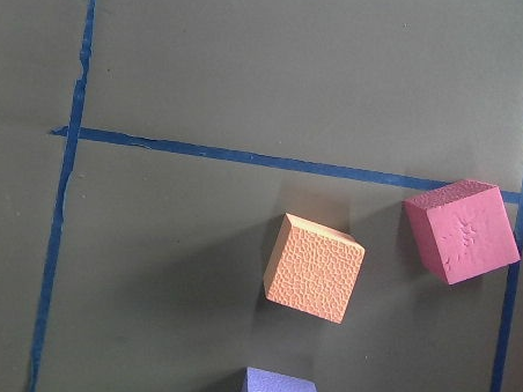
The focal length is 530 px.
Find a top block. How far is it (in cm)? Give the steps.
Location: (462, 229)
Edge pixels: (447, 185), (477, 275)
Size in pixels = √((477 - 447)² + (275 - 185)²) = 95 px
Physical size ≈ 7.7 cm
Distance = focal length · physical size / size in pixels = 530 · 7.7 / 95 = 43.0 cm
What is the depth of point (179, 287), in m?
0.461
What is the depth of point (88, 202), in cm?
45.8
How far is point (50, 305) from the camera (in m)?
0.457
